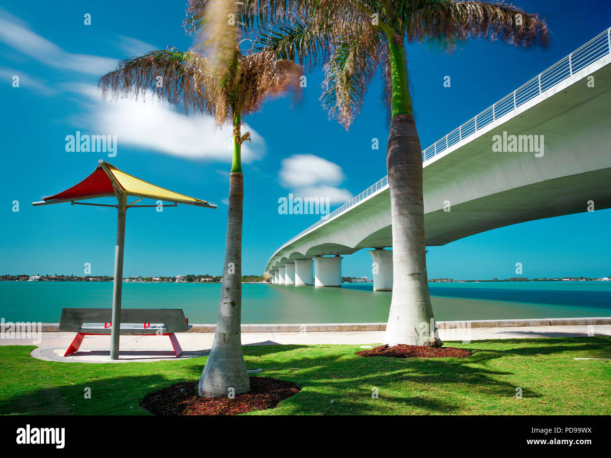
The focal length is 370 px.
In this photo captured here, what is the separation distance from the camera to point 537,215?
2972 cm

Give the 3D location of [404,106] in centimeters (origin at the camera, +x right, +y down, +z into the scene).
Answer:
(237, -294, 896)

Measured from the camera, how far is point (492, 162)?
20015 millimetres

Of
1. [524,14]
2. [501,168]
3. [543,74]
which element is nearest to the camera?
[524,14]

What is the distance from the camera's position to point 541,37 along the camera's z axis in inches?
398

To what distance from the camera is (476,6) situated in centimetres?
957

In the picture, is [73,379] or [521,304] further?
[521,304]

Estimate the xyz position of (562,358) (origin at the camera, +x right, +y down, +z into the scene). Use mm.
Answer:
(4591, 2306, 6680)

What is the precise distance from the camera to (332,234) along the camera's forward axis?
4852 cm

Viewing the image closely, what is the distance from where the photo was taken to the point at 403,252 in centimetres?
800

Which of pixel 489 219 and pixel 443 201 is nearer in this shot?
pixel 443 201

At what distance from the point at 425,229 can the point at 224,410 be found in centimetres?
3623

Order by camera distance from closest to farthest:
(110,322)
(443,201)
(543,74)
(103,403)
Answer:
(103,403), (110,322), (543,74), (443,201)

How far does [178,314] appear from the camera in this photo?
26.9 feet

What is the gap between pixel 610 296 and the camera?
46.8 m

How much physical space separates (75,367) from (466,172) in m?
21.4

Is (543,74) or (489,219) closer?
(543,74)

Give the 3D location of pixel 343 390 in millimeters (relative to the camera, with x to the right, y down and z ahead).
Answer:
(482, 2061, 4755)

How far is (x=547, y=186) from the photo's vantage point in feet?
61.4

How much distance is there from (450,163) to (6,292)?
73498 mm

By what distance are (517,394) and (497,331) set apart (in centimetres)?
757

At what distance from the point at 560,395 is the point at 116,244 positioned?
777 cm

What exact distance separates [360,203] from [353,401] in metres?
29.1
